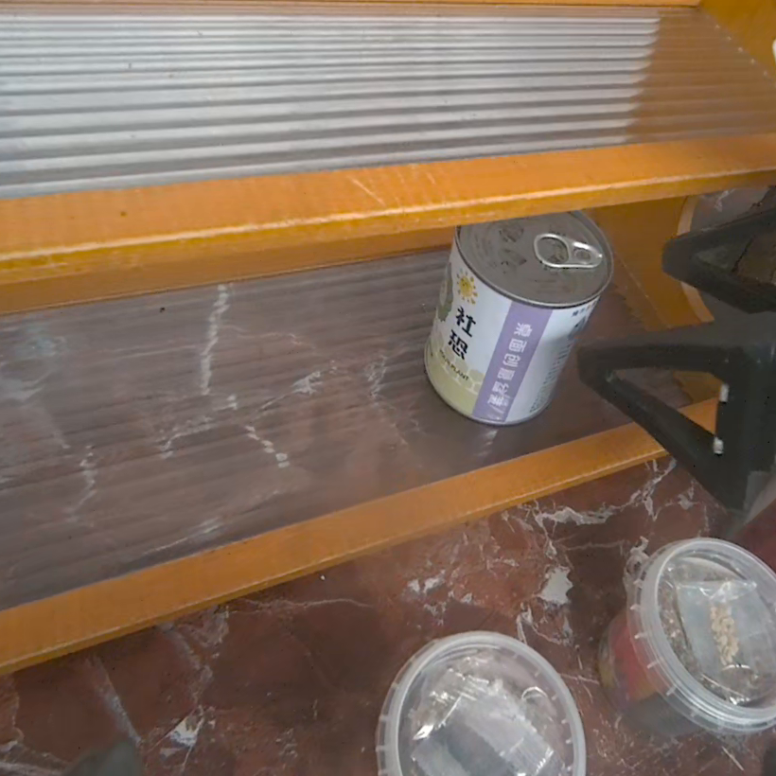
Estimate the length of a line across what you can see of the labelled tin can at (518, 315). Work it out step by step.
Real size ≈ 6.6 cm
Endpoints: (440, 296), (579, 330)
Size in pixels = √((579 − 440)² + (330 − 296)²) = 143 px
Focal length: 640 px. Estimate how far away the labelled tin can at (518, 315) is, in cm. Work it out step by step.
Depth = focal length × real size / size in pixels = 640 × 6.6 / 143 = 29.5 cm
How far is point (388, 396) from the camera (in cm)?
35.0
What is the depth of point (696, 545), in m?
0.26
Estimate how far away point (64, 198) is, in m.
0.17
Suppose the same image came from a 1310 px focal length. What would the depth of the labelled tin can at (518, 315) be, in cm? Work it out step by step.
Depth = focal length × real size / size in pixels = 1310 × 6.6 / 143 = 60.5 cm
